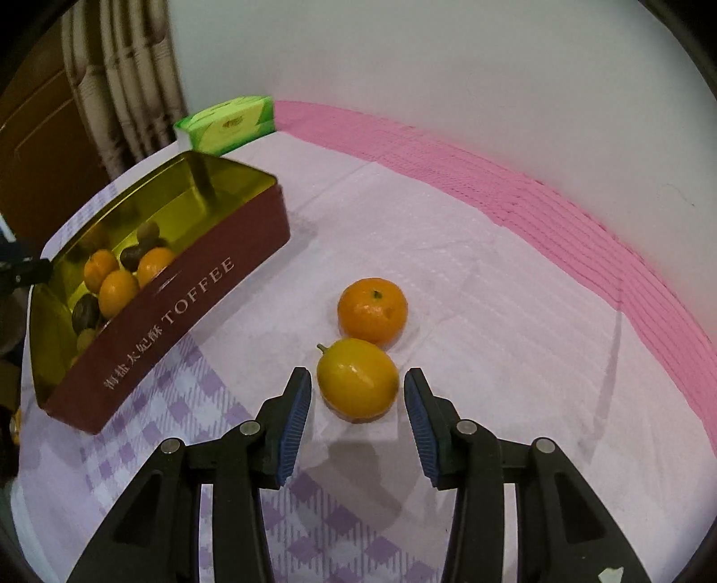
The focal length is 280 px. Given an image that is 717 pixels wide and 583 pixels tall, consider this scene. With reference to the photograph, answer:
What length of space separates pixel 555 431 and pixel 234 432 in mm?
168

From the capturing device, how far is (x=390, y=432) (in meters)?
0.129

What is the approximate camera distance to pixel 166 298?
135mm

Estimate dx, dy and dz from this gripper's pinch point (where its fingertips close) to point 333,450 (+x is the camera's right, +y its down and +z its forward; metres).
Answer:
(-0.012, 0.035, -0.006)

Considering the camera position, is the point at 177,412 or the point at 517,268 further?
the point at 517,268

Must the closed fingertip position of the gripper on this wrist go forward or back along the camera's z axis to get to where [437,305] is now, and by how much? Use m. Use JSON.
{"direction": "forward", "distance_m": 0.044}

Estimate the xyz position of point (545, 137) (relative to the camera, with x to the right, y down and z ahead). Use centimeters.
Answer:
(23.1, -20.4, 23.1)

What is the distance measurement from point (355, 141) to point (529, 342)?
1.006 feet

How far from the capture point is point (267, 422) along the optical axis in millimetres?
79

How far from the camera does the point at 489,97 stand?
9.69 inches

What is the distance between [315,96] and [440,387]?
537 mm

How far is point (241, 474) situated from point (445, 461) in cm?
5.5

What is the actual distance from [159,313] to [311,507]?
0.135 metres

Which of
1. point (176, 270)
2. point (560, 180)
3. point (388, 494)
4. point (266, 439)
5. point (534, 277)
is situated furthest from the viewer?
point (560, 180)

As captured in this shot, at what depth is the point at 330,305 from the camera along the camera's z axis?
172 mm

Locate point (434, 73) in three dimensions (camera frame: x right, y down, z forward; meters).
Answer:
(0.107, -0.313, 0.266)

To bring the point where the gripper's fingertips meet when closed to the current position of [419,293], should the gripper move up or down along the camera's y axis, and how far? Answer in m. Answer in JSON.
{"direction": "up", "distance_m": 0.044}

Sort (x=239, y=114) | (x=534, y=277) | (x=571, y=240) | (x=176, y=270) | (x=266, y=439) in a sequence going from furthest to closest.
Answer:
(x=239, y=114), (x=571, y=240), (x=534, y=277), (x=176, y=270), (x=266, y=439)

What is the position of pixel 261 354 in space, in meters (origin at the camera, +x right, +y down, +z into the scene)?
(-0.055, 0.029, 0.152)

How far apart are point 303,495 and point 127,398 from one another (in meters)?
0.132

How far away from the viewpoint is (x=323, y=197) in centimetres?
23.8

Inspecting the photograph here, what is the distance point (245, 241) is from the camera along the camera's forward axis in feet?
0.558

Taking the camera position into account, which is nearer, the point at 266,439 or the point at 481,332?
the point at 266,439

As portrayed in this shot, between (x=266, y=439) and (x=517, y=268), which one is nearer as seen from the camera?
(x=266, y=439)

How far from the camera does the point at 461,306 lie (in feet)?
0.566

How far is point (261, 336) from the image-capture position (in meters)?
0.159

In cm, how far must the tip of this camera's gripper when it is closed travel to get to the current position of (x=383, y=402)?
1.8
